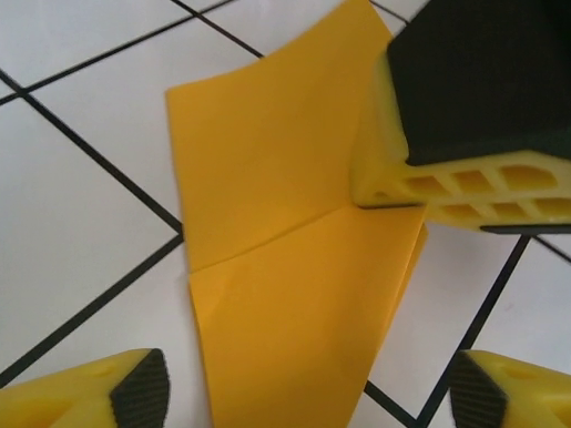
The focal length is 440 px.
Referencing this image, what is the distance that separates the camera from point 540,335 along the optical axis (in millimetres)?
155

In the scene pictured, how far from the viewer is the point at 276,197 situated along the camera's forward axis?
16.2cm

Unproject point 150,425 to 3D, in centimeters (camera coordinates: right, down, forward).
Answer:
(-2.7, 4.2, 8.7)

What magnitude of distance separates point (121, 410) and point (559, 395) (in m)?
0.072

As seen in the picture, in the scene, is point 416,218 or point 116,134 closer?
point 416,218

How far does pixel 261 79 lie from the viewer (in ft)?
0.678

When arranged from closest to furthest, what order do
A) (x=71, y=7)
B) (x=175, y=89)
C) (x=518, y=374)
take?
(x=518, y=374), (x=175, y=89), (x=71, y=7)

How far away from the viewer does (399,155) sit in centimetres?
9.4

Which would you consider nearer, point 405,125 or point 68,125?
point 405,125

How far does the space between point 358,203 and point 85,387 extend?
83 millimetres

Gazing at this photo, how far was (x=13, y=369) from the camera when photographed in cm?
12.7

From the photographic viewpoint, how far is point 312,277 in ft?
0.445

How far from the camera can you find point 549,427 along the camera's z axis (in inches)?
2.35

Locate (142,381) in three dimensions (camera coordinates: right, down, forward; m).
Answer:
(-0.027, 0.032, 0.083)

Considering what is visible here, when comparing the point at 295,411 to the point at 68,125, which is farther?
the point at 68,125

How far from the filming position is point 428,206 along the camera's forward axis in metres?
0.115

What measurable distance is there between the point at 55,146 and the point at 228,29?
11.3cm

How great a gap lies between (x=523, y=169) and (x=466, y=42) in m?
0.029

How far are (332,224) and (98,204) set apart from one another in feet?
0.284

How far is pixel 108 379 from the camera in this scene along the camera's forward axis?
78mm

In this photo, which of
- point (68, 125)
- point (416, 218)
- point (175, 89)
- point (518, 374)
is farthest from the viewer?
point (175, 89)

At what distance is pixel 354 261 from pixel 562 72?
0.242 ft

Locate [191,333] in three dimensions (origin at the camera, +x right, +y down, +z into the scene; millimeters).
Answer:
(-30, 38, 139)
